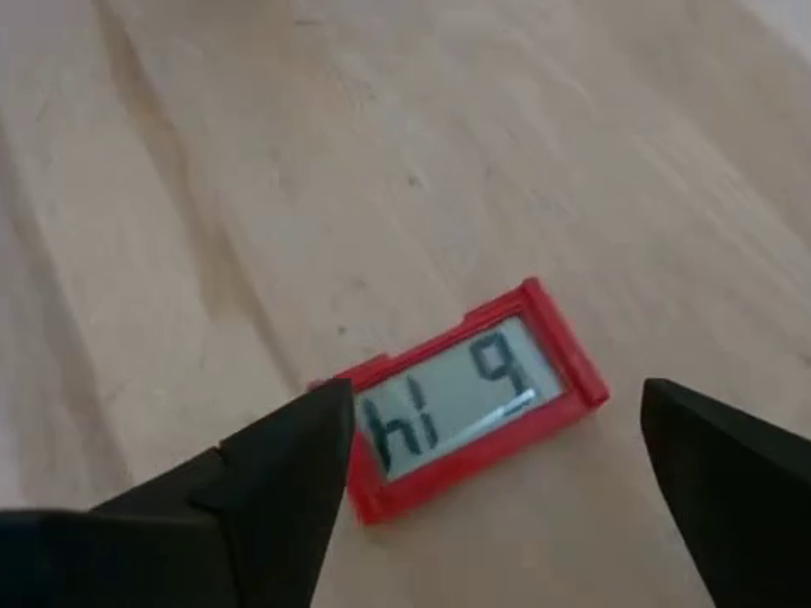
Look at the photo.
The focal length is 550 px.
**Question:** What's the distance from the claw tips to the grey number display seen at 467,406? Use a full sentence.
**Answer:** The gap between the jaw tips and the grey number display seen at 467,406 is about 0.019 metres.

